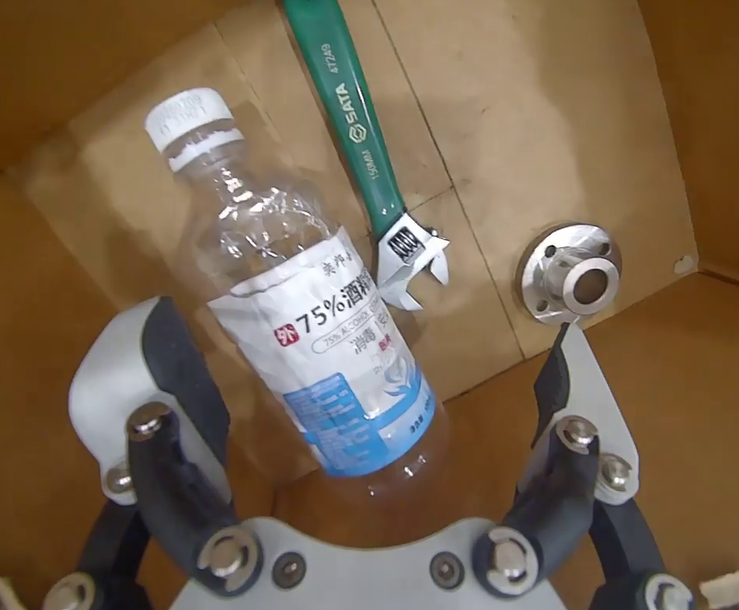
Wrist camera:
Distance of the green-handled adjustable wrench @ (355,127) from camera < 10 centimeters? True or false?
Answer: False.
Estimate, in the real 3D scene, the distance from the round metal flange @ (572,280) to the green-handled adjustable wrench @ (355,127).
Answer: ~12.3 centimeters.
how much behind pixel (316,601) is pixel (298,42)
Answer: ~9.7 centimeters.
How far is pixel (252,68) located from pixel (177,521)?
Answer: ~16.7 centimeters.
What's the depth of pixel (136,179) in this frame?
Answer: ~16.7 centimeters.
depth check: the round metal flange @ (572,280) vs pixel (636,510), which is farther
Answer: The round metal flange @ (572,280).
dist pixel (636,510) to pixel (298,42)?
Answer: ~18.8 centimeters.
Tell me how far into the scene pixel (723,314) sits, measured from the camera.
Answer: ~17.1 centimeters.
